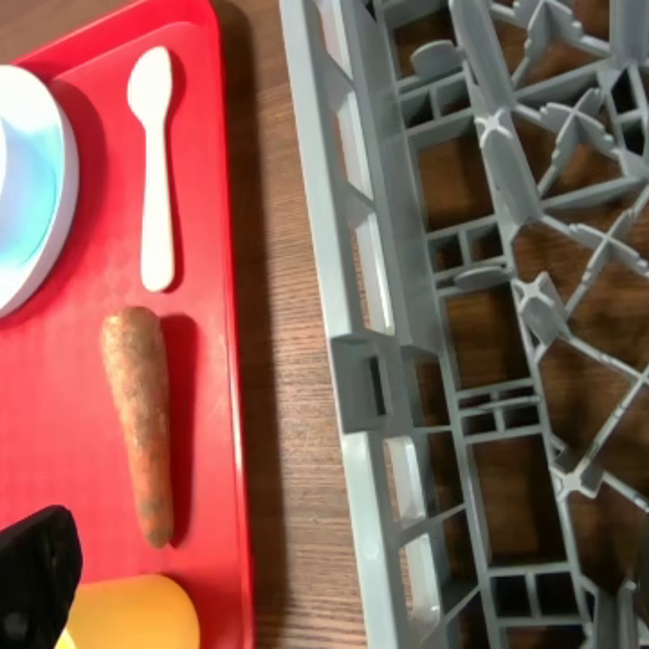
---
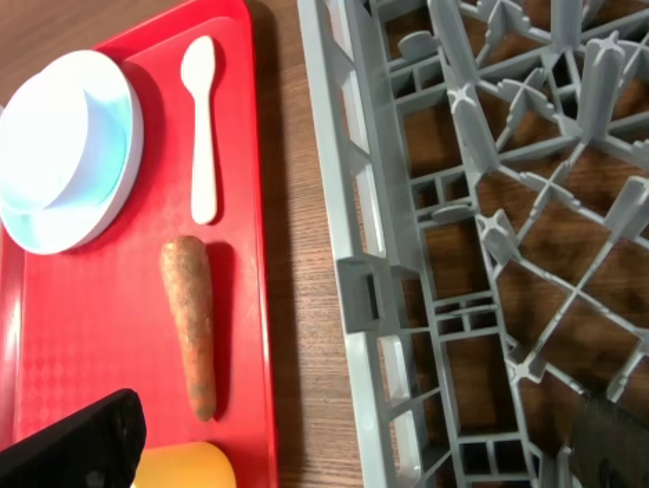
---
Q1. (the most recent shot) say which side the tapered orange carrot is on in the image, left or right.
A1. left

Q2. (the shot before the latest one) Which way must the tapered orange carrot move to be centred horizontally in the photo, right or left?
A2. right

